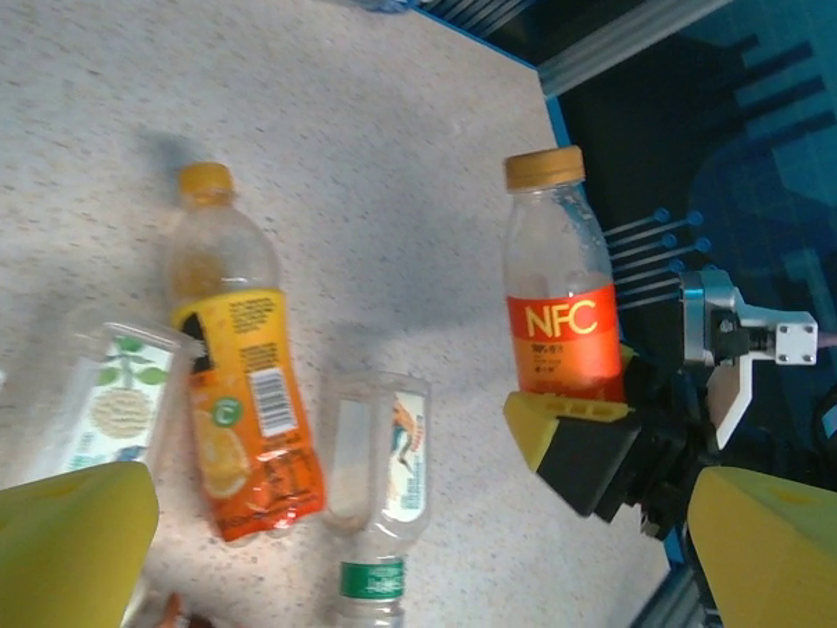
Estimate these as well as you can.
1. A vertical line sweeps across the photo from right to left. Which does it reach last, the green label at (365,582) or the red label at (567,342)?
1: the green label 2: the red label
1
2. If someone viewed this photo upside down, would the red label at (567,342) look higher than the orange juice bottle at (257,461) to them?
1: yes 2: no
2
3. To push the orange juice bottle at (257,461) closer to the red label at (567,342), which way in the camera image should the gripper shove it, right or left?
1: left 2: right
2
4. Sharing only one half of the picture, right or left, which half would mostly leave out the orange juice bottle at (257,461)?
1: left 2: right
2
